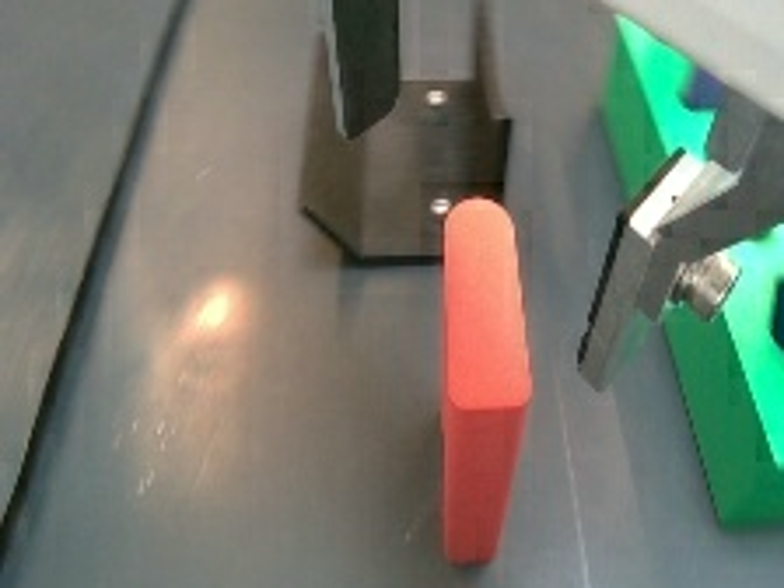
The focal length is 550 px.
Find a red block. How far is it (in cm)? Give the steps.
Pixel: (488, 386)
Edges: (446, 381), (530, 381)
Size in pixels = 530 - 446 = 84 px
Real size ≈ 2.4 cm
Depth = focal length × real size / size in pixels = 550 × 2.4 / 84 = 15.7 cm
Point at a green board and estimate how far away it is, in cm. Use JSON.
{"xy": [771, 446], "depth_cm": 20.7}
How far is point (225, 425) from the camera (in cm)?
26.3
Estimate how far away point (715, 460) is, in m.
0.25
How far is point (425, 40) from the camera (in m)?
0.41
